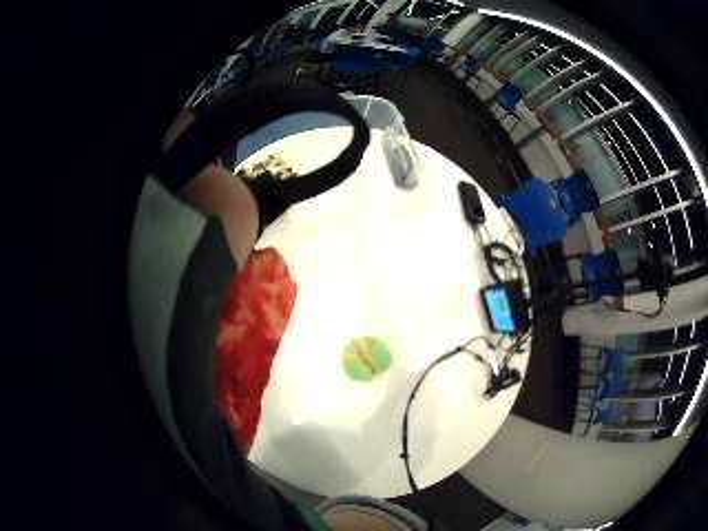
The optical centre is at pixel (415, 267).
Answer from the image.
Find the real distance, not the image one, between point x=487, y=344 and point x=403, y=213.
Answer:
Best guess: 0.387 m.
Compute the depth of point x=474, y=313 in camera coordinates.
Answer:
Roughly 0.423 m.
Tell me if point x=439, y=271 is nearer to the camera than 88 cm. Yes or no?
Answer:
yes
